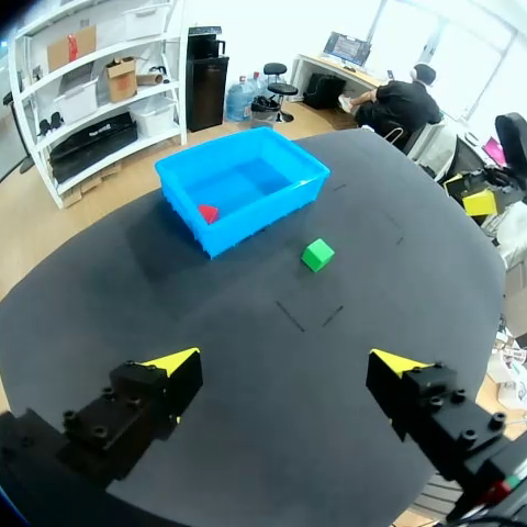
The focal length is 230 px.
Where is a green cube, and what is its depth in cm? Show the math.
Position in the image: (318, 253)
Endpoints: (307, 264), (327, 245)
Apparent size = √((327 - 307)² + (264 - 245)²) = 28 px
Actual size ≈ 3.8 cm
Distance from the camera = focal length × actual size / apparent size = 230 × 3.8 / 28 = 31.2 cm
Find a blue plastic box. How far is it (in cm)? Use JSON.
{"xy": [253, 175], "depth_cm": 40.0}
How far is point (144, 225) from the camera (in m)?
0.308
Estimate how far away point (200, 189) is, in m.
0.356
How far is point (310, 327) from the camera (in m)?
0.284
